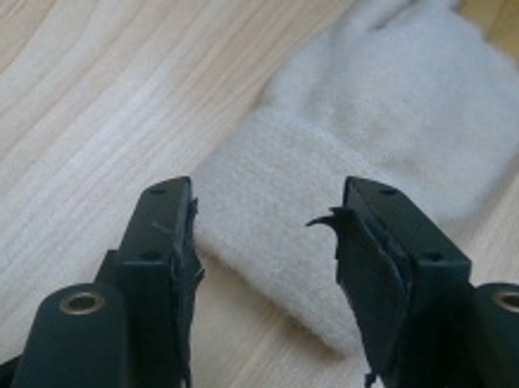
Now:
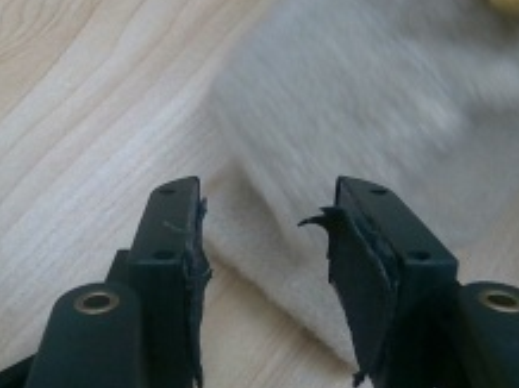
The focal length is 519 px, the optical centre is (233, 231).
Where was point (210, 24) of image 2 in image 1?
[184, 1]
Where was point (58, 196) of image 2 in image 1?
[29, 188]
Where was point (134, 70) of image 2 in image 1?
[105, 52]
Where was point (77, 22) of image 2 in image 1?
[44, 4]
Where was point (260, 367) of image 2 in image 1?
[245, 358]
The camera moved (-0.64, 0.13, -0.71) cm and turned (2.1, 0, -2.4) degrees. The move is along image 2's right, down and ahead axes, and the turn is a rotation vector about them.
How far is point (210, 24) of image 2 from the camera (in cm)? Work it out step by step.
Same point in image 1: (184, 1)
Lens distortion: small
With the camera's turn undone = (184, 1) rotated by (-2.1, 0, 2.4) degrees = (194, 22)
Parallax in x = 194 - 210 = -16 px
Pixels from centre = 194 - 233 = -39 px
Depth = (focal length · move right - pixels from centre · move ahead) / parallax = (519 · (-0.64) - (-39) · (-0.71)) / (-16) = (-332.16 - 27.69) / (-16) = -359.85 / (-16) = 22.5 cm
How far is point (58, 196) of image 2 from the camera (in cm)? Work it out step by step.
Same point in image 1: (29, 188)
Lens distortion: small
With the camera's turn undone = (29, 188) rotated by (-2.1, 0, 2.4) degrees = (31, 199)
Parallax in x = 31 - 58 = -27 px
Pixels from centre = 31 - 233 = -202 px
Depth = (focal length · move right - pixels from centre · move ahead) / parallax = (519 · (-0.64) - (-202) · (-0.71)) / (-27) = (-332.16 - 143.42) / (-27) = -475.58 / (-27) = 17.6 cm
